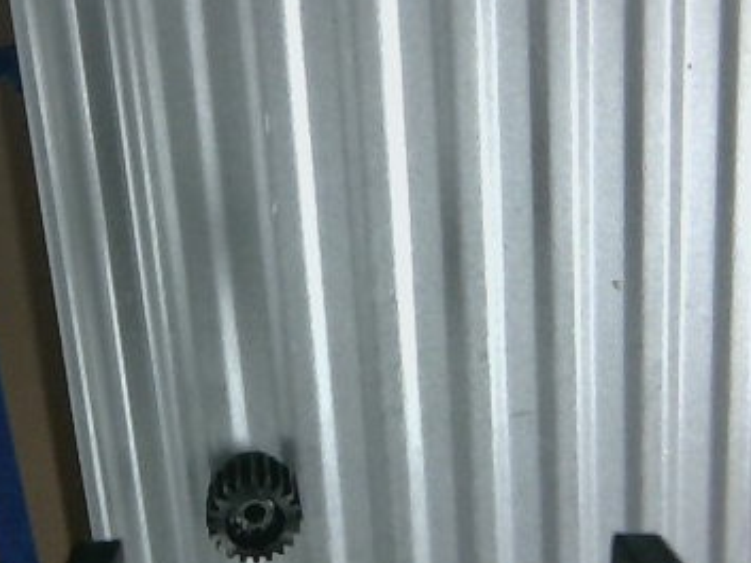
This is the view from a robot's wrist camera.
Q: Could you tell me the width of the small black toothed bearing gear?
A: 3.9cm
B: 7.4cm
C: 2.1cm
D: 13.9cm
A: C
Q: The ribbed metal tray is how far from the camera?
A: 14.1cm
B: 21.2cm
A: B
